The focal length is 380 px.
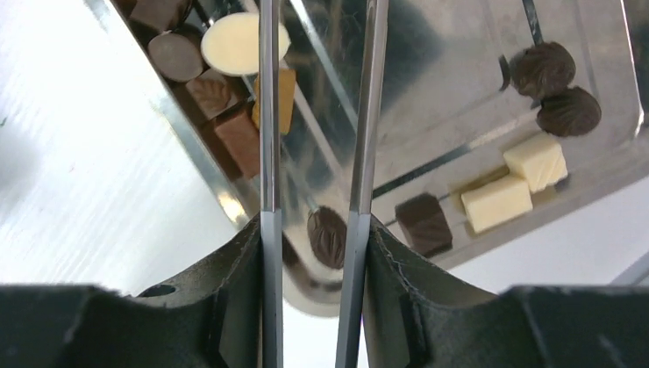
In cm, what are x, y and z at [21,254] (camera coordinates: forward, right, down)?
(22.4, -18.2, 4.2)

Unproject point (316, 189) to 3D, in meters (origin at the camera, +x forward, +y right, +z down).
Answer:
(0.223, -0.005, 0.003)

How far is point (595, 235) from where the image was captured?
0.25m

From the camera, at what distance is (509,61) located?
0.20 m

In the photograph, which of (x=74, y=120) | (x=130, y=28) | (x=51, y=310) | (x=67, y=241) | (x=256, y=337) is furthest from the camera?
(x=67, y=241)

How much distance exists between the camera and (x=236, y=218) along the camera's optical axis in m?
0.22

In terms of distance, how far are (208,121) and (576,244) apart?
0.25 meters

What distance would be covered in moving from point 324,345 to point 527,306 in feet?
0.84

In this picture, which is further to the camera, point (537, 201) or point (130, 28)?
point (537, 201)

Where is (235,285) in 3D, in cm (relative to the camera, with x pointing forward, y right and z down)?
(7.7, -1.8, 2.1)

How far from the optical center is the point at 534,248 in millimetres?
254

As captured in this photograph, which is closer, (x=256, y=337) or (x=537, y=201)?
(x=256, y=337)

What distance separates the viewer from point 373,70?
11.4 cm

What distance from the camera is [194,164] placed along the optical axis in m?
0.21

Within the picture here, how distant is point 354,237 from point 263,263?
2.8 centimetres

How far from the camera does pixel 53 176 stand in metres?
0.21

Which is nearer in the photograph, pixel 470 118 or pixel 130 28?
pixel 130 28

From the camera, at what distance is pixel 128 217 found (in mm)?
221

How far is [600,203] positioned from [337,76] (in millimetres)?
190

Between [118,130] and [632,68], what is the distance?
11.29 inches

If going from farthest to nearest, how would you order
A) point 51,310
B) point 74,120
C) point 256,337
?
1. point 74,120
2. point 256,337
3. point 51,310

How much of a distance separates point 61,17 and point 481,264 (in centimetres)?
27.9

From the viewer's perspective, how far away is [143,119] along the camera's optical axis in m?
0.20
